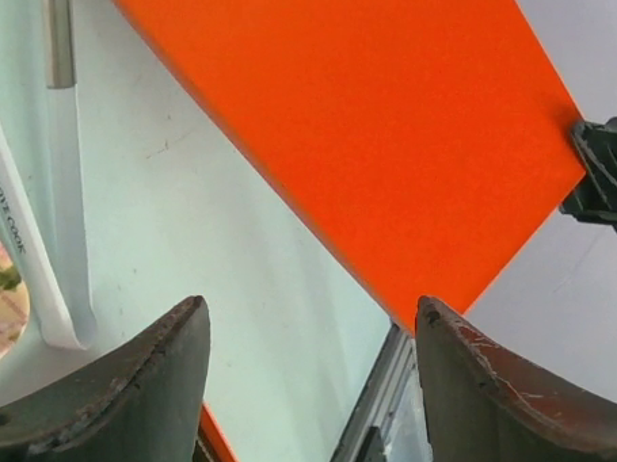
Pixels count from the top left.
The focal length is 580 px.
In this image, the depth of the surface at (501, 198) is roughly thirty-eight centimetres.
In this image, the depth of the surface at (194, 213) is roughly forty-five centimetres.
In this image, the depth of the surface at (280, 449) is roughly fifty-four centimetres.
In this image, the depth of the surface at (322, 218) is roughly thirty-four centimetres.
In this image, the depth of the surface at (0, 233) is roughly thirty centimetres.
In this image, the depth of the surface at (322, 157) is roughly thirty-four centimetres.
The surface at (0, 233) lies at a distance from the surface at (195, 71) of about thirteen centimetres.
